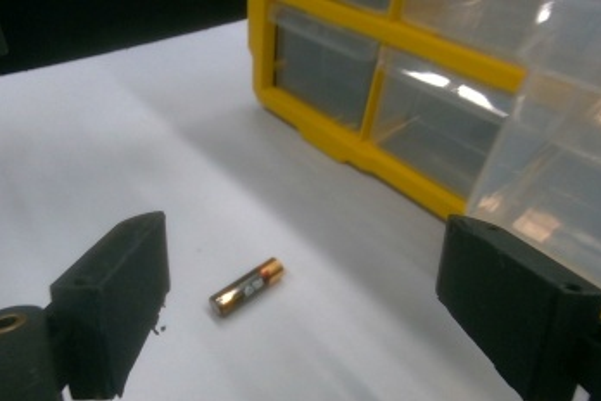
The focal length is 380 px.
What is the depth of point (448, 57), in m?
0.225
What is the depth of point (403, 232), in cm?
27.5
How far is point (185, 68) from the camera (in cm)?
45.6
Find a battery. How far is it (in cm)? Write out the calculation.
Position in the image: (247, 287)
Opposite edges: (214, 308), (281, 264)
Span in the image = √((281 - 214)² + (308 - 264)²) = 80 px
Actual span ≈ 4.9 cm
Depth = focal length · actual span / span in the image = 380 · 4.9 / 80 = 23.3 cm
